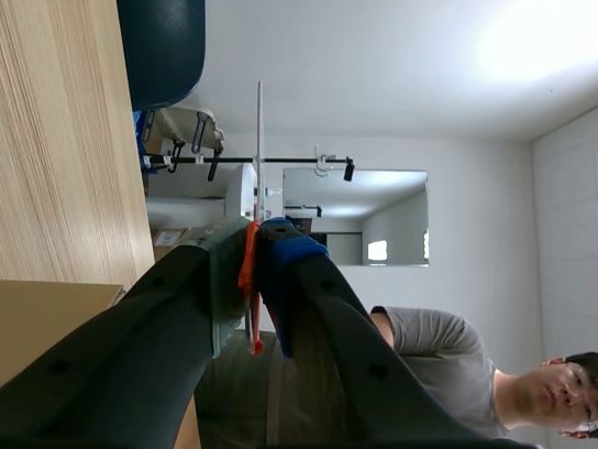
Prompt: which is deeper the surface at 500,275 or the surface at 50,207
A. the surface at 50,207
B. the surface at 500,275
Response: B

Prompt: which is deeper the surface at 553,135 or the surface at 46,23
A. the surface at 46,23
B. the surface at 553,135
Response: B

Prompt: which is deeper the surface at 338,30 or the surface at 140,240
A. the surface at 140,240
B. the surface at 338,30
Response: B

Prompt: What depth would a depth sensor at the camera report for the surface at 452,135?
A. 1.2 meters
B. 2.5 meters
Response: B

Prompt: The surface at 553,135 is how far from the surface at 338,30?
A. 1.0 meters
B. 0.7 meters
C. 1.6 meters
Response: C

